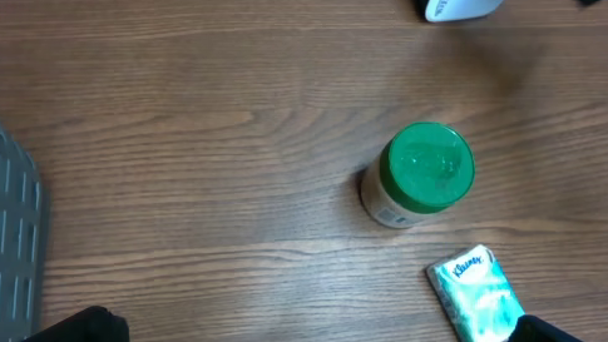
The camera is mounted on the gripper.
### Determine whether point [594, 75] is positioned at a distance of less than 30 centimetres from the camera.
No

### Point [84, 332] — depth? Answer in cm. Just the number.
8.2

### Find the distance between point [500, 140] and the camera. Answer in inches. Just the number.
15.7

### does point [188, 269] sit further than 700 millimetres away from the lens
No

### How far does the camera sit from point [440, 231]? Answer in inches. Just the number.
14.2

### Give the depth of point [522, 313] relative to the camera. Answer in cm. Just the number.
31.9

